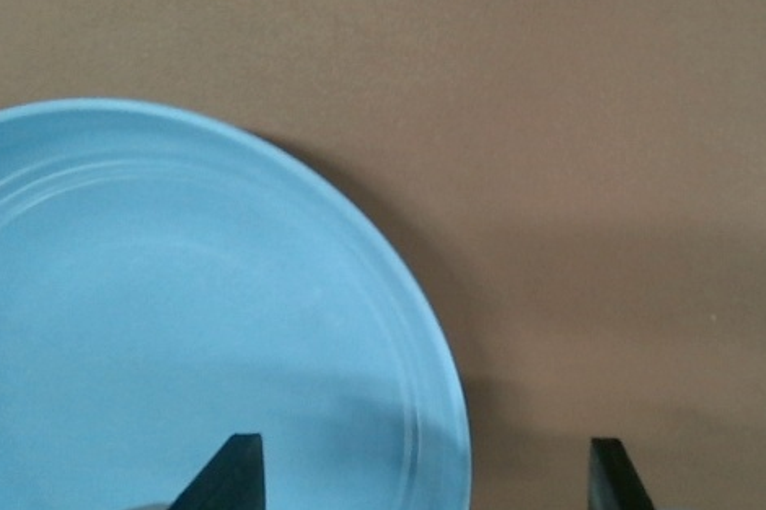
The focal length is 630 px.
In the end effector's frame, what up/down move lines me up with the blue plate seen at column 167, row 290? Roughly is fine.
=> Up by 4cm.
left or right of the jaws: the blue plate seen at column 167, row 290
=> Left.
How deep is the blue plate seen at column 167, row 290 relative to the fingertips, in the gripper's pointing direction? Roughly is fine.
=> 3cm.
